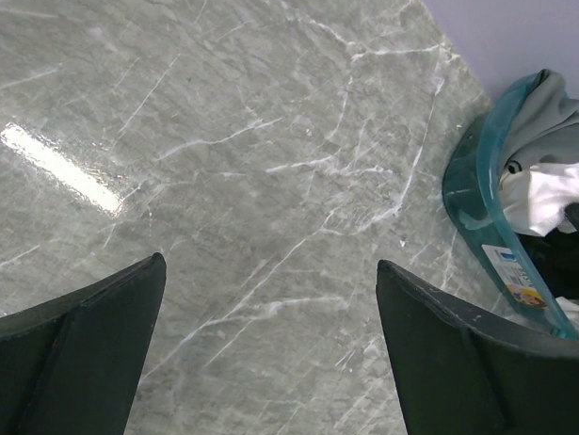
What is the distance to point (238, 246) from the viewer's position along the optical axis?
0.335m

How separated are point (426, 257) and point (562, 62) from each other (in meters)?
0.305

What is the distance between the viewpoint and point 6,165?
249mm

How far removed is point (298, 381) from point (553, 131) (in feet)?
1.305

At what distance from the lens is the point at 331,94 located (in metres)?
0.401

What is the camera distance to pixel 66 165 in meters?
0.268

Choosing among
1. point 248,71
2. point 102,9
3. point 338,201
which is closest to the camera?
point 102,9

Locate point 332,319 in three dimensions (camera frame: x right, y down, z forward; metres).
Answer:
(0.045, 0.107, 0.385)

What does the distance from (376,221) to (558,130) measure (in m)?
0.238

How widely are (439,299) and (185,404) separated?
0.274 meters

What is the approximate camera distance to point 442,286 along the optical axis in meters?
0.479

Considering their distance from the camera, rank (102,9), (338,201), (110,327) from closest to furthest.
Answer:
(110,327), (102,9), (338,201)

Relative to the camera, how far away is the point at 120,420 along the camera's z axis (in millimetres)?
111

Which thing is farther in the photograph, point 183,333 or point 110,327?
point 183,333

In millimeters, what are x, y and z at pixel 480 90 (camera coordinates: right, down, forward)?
(282, -186, 545)

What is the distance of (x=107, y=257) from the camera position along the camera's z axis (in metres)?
0.279

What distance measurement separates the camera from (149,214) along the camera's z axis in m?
0.297

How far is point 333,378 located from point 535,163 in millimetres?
326

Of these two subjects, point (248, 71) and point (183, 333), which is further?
point (248, 71)

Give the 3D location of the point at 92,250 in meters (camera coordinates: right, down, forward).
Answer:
(-0.148, 0.025, 0.274)

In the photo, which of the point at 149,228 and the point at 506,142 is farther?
the point at 506,142

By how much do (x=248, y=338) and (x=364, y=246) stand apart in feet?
0.540

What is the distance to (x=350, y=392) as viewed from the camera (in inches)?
15.42
